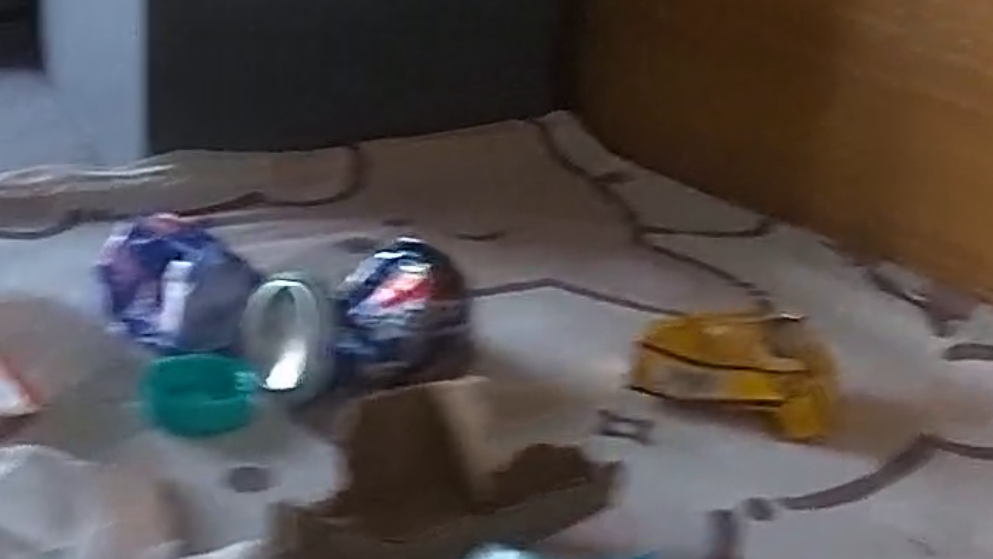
### In the camera image, which way does the gripper travel when it goes straight from the can @ x=361, y=319 over to the yellow wrapper @ x=736, y=368: right or left?
(A) right (B) left
A

### From the viewpoint of someone looking out from the camera, is the white bag @ x=78, y=517 on their left or right?
(A) right (B) left
B

### Of the yellow wrapper @ x=736, y=368 or the can @ x=361, y=319, which one would someone be wrong to call the one on the left in this photo?
(A) the can (B) the yellow wrapper
B

